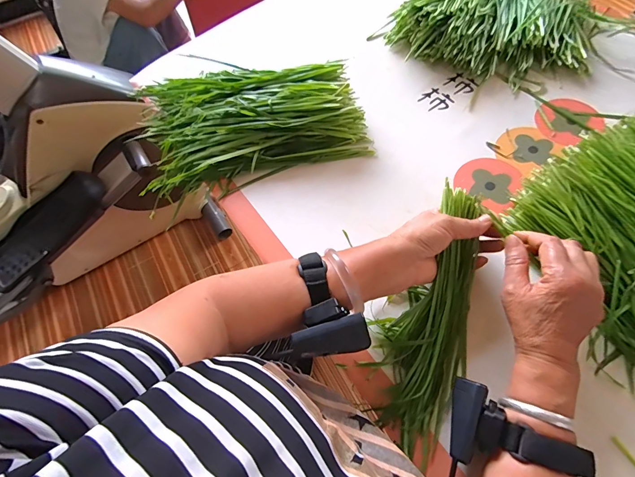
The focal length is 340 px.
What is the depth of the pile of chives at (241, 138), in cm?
51.2
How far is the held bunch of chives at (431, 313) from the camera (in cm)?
37.5
